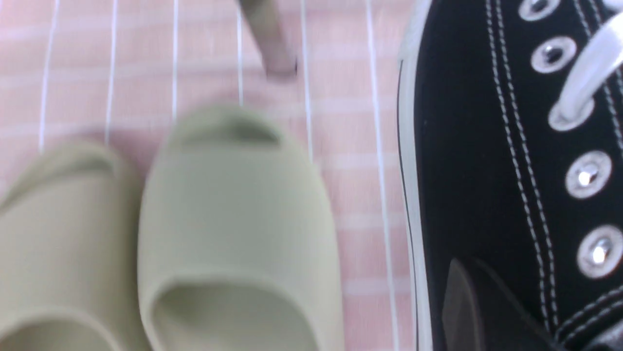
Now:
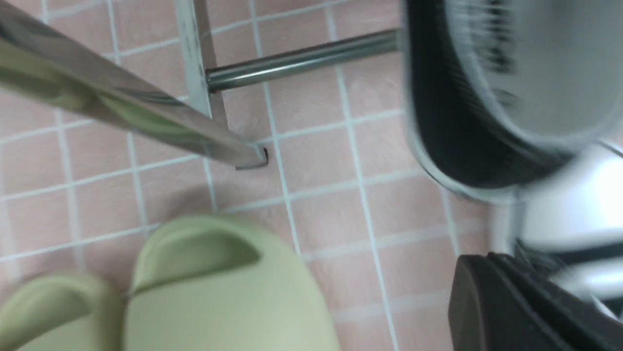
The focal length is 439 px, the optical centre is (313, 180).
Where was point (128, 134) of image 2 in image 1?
[174, 35]
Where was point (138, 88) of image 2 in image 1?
out of view
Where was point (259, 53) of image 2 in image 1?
out of view
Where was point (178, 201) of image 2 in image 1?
[208, 99]
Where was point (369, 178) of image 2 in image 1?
[385, 100]
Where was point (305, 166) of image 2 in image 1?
[329, 83]
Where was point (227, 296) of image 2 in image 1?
[245, 163]
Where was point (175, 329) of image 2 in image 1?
[195, 180]
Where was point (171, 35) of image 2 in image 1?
out of view
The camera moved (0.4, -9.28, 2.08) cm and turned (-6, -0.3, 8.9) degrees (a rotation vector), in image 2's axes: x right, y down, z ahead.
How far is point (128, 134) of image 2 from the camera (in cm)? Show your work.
Match in image 1: (174, 35)
Lens distortion: small
Corrected for the turn = (174, 35) rotated by (6, 0.3, -8.9) degrees = (146, 7)
Disparity in y = 7 - 134 = -127 px
Pixels from centre = 7 - 180 = -173 px
Depth = (focal length · move down - pixels from centre · move ahead) / disparity = (439 · (-9.28) - (-173) · 2.08) / (-127) = (-4073.92 - (-359.84)) / (-127) = -3714.08 / (-127) = 29.2 cm
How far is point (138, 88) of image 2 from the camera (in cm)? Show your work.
Match in image 1: out of view, so can't triangulate
Depth by eye ≈ 13.3 cm
